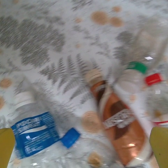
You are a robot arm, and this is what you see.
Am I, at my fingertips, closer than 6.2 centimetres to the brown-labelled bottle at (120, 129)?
no
